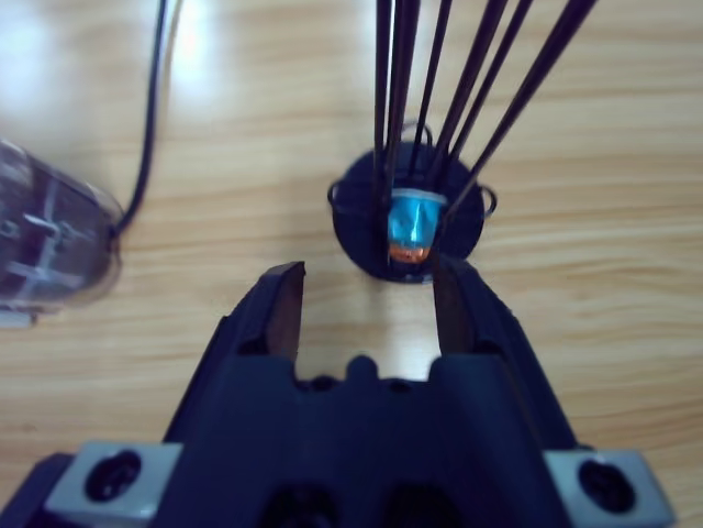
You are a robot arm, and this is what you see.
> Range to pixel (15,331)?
Maybe 0.239 m.
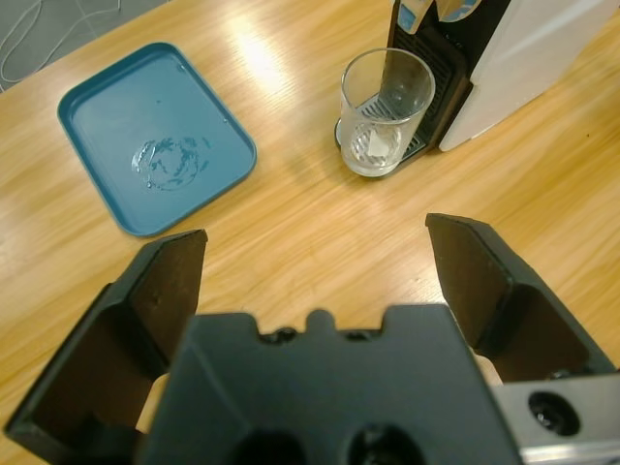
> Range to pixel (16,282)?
Maybe 0.297 m.
